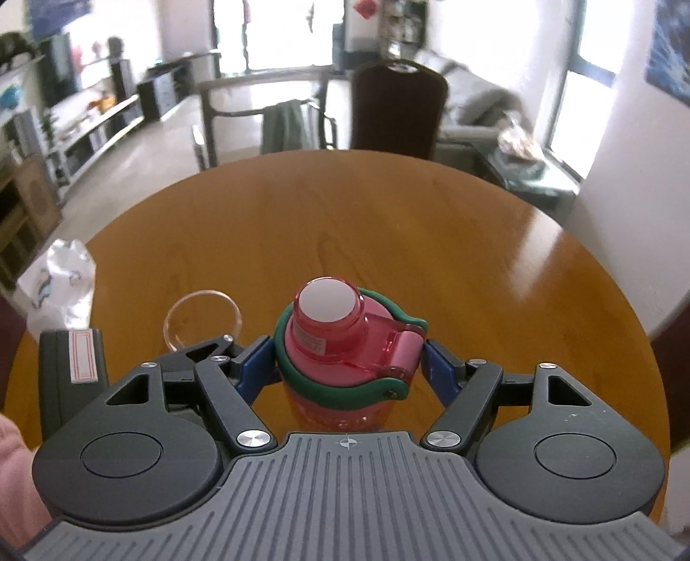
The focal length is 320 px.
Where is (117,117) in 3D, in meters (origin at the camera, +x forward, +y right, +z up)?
(2.607, -2.716, 1.902)

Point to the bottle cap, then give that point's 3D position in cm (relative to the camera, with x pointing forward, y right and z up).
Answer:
(332,337), at (11.5, -0.7, -2.0)

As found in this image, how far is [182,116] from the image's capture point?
3.292 m

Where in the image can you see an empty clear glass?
(203, 319)

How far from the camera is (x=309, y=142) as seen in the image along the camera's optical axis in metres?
1.045

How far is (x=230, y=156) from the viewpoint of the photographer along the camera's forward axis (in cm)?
101.2

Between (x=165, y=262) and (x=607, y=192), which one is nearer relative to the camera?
(x=165, y=262)

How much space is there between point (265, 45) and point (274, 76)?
4.084m

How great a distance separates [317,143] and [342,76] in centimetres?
371.2

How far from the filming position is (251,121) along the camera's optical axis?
93.7cm

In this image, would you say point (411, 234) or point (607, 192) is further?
point (607, 192)

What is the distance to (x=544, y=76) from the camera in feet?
4.240

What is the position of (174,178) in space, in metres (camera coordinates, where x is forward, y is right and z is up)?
(2.103, -1.366, 0.790)

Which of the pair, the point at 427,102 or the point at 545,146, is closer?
the point at 427,102

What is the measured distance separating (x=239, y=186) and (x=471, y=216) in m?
0.449

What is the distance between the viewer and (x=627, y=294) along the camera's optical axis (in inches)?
39.17

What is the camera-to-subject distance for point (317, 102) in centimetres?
101.4

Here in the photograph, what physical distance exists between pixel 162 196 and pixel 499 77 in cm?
220.6

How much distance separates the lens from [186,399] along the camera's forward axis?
8.2cm

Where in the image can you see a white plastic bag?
(61, 276)
